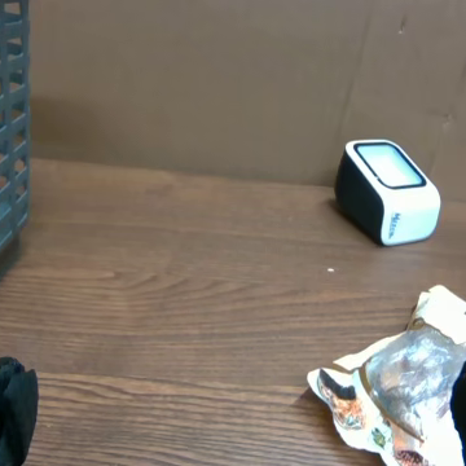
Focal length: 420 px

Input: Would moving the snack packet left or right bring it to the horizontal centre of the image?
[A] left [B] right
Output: [A] left
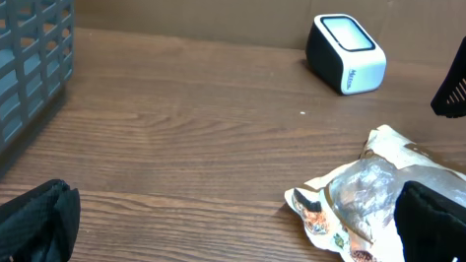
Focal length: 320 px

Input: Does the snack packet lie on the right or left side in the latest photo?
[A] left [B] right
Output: [B] right
